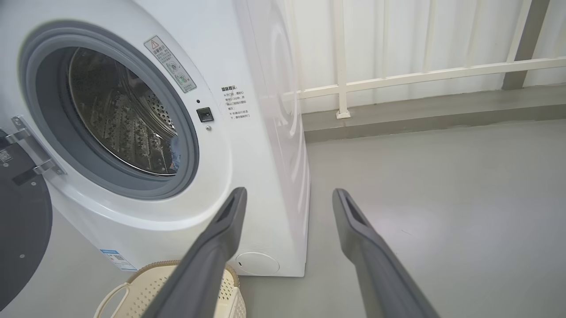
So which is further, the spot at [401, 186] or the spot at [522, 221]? spot at [401, 186]
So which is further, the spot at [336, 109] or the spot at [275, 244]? spot at [336, 109]
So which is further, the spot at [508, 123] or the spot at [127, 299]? spot at [508, 123]
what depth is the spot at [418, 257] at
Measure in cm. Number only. 51.0
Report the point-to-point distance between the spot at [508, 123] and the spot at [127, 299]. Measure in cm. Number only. 150.6
